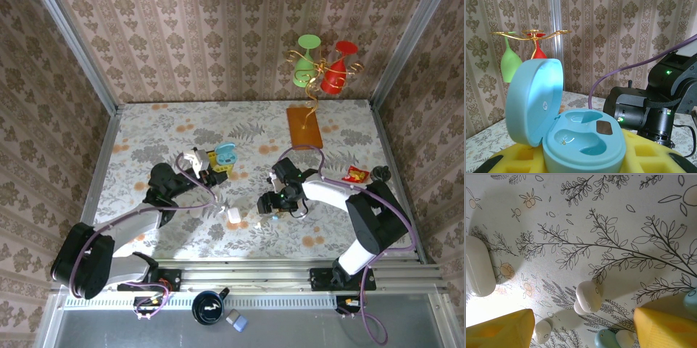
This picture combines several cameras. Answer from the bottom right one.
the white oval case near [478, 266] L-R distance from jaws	9.3 cm left
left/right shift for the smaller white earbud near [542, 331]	3.6 cm left
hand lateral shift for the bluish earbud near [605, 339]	1.5 cm right
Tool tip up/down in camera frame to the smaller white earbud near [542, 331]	Down
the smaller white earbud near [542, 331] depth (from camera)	12.1 cm
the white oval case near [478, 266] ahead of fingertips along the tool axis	4.1 cm
